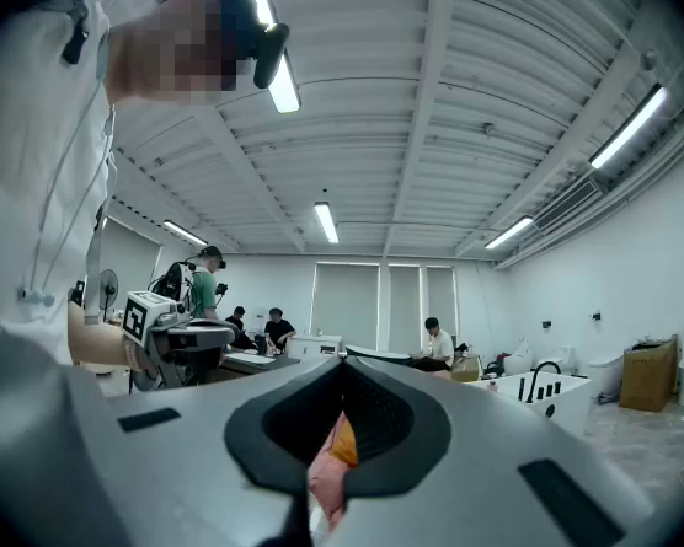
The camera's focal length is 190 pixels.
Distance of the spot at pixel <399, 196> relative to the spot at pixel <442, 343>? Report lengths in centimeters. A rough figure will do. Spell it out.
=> two hundred twenty-two centimetres
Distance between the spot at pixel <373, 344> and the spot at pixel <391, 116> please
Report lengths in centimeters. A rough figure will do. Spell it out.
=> four hundred eleven centimetres
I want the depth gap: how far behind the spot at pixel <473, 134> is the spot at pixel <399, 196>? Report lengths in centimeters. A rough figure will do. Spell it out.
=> ninety-three centimetres
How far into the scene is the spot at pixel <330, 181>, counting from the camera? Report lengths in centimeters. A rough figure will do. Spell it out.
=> two hundred thirty-eight centimetres
